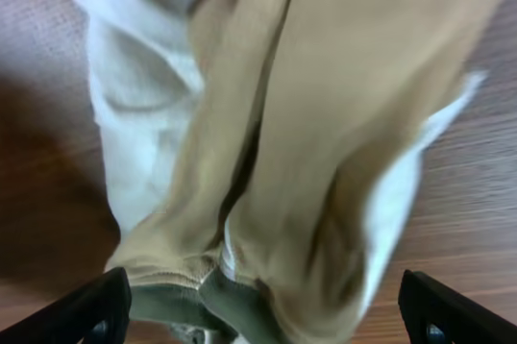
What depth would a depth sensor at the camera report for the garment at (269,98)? Approximately 4.8 inches
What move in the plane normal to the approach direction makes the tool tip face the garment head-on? 0.0 inches left, 1.8 inches up
